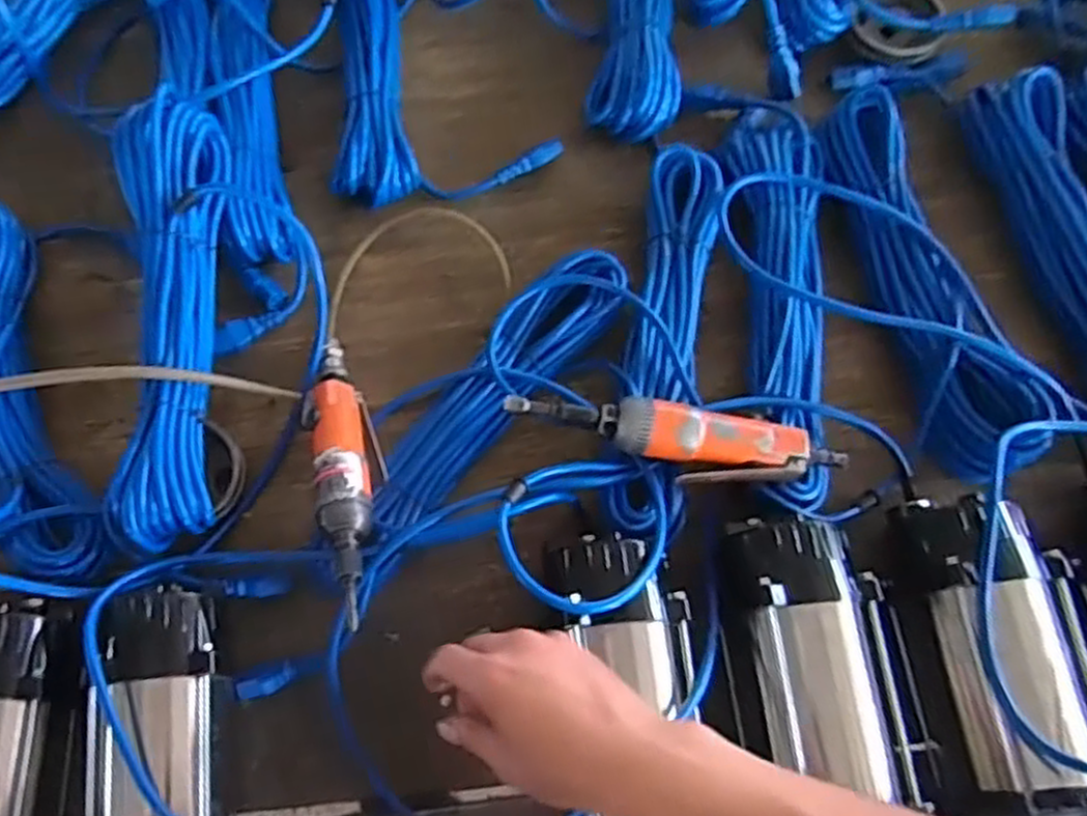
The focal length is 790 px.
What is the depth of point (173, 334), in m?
0.570
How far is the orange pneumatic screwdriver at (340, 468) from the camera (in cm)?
58.3
